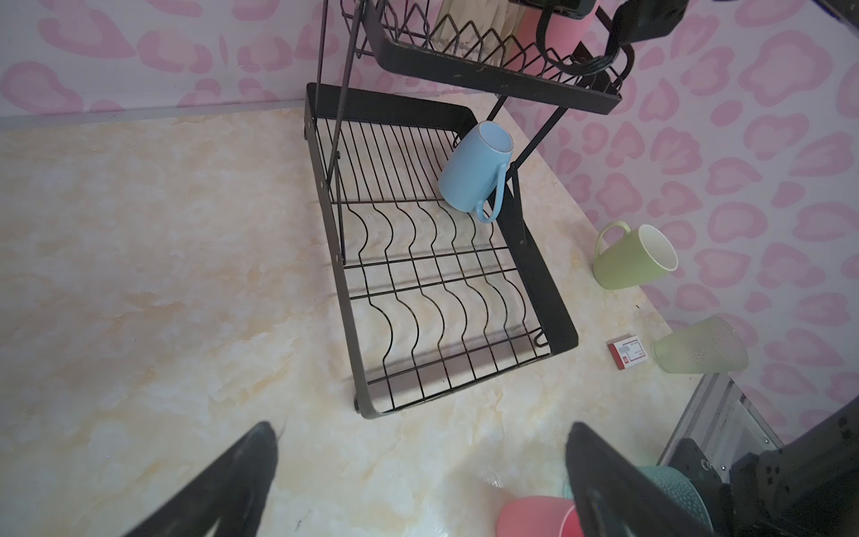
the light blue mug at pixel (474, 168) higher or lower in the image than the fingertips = higher
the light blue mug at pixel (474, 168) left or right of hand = right
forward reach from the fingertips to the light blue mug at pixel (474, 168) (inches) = 14.5
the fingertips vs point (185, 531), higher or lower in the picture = higher
